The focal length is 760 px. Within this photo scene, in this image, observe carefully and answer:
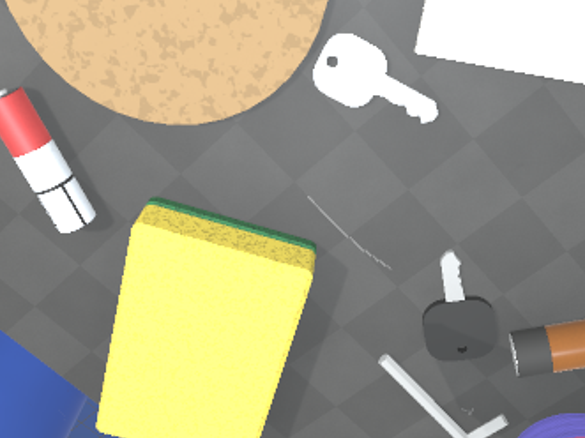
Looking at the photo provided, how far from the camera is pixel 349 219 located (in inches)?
10.98

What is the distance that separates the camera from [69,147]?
0.277 m

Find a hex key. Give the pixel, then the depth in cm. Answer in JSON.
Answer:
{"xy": [437, 410], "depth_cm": 30.9}

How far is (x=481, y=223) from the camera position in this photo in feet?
0.900

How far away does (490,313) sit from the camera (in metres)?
0.287

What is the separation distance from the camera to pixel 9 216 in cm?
29.2

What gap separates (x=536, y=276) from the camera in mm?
282

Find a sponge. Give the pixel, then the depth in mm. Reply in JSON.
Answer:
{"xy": [202, 331], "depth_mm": 276}

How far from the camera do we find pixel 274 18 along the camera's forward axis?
246 millimetres

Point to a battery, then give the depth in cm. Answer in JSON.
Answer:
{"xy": [39, 159], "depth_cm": 26.5}

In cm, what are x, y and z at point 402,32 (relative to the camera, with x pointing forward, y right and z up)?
(24.8, 3.5, 6.0)

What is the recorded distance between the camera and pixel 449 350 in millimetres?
296
